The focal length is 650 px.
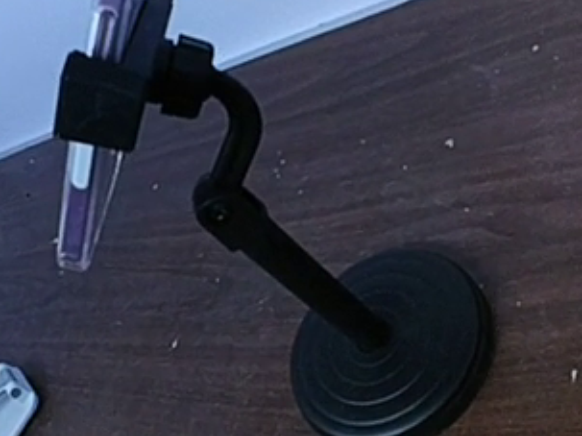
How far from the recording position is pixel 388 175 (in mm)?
410

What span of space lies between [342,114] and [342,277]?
15.1 centimetres

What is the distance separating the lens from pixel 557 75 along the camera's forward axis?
0.370m

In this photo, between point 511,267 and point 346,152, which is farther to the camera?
point 346,152

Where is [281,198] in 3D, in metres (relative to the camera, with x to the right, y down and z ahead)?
(-0.007, -0.014, 0.461)

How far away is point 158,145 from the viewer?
0.609m

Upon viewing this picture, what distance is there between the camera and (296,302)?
39.6 cm

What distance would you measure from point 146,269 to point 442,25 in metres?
0.295

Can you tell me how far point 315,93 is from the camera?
50.7cm

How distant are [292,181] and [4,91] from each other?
1.714 ft

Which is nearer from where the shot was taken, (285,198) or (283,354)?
(283,354)

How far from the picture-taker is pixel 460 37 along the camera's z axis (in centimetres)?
44.2

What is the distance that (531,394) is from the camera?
0.279 metres

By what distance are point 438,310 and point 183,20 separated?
0.426 meters

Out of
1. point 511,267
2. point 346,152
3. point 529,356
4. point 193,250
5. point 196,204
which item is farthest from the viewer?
point 193,250

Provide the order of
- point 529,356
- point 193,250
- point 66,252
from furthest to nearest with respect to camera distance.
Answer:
1. point 193,250
2. point 529,356
3. point 66,252

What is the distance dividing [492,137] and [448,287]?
108 mm

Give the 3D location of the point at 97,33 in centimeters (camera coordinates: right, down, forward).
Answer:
(-5.3, -5.0, 16.8)

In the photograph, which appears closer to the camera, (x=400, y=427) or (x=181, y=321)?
(x=400, y=427)

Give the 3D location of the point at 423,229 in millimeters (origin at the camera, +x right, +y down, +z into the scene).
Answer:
(76, 7, 370)

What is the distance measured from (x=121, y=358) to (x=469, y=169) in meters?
0.277

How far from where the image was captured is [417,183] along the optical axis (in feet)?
1.287

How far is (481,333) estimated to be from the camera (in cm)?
29.9
